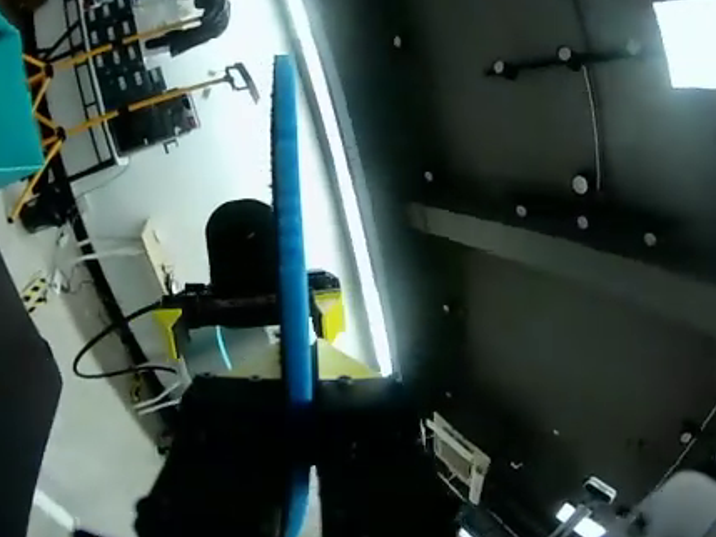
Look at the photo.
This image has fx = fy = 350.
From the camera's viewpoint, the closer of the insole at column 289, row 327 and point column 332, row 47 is the insole at column 289, row 327.
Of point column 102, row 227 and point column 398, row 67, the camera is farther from point column 398, row 67.
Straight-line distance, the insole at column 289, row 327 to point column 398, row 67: 366 centimetres.
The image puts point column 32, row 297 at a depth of 140 centimetres.
